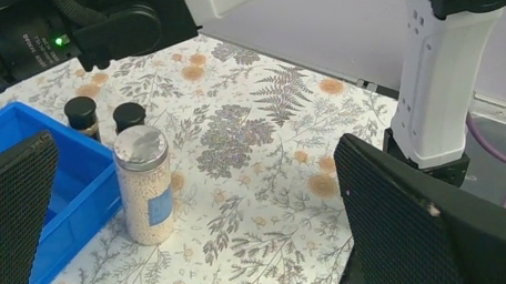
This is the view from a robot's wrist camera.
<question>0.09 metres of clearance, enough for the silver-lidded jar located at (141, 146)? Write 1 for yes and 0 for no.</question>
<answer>1</answer>
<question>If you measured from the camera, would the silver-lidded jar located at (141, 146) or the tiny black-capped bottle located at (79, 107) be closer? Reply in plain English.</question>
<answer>Of the tiny black-capped bottle located at (79, 107) and the silver-lidded jar located at (141, 146), the one nearer the lens is the silver-lidded jar.</answer>
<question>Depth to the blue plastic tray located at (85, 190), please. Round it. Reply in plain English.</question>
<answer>Measured from the camera, the blue plastic tray located at (85, 190) is 0.54 metres away.</answer>
